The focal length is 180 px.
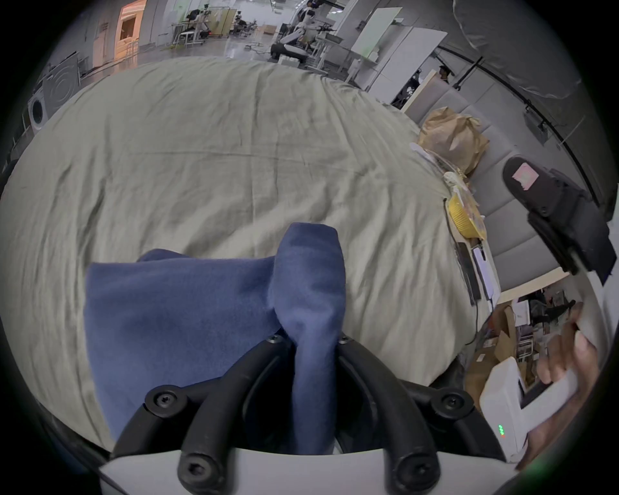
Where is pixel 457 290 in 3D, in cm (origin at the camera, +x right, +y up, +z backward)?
(30.7, -8.8, -29.7)

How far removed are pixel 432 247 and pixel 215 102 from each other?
0.524 m

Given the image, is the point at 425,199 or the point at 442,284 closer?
the point at 442,284

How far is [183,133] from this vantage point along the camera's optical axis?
0.201 meters

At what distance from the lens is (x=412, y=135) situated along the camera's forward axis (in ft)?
2.011

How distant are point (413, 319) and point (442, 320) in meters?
0.086

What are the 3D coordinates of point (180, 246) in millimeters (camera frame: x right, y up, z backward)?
(-125, 2, -148)

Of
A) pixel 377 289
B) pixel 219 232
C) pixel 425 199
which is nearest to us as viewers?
pixel 219 232

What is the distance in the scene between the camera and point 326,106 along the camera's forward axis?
0.408 meters

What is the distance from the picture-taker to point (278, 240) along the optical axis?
0.192m

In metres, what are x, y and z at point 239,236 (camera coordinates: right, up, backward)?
(-0.071, 0.012, -0.177)

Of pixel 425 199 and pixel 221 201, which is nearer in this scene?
pixel 221 201

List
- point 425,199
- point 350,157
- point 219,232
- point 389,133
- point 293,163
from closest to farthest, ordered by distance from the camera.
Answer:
point 219,232 < point 293,163 < point 350,157 < point 425,199 < point 389,133

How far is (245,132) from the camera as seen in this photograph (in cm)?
24.6

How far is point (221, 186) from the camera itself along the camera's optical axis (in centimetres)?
19.2

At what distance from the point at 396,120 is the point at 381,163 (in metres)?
0.523

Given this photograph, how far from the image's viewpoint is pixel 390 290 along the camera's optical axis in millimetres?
226

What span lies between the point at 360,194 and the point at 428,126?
62.0 cm

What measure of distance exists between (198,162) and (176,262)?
144 mm

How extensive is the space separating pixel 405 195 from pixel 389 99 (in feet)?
8.789

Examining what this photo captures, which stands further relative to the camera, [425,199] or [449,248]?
[425,199]

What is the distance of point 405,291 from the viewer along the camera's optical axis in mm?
235

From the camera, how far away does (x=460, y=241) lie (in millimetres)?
396
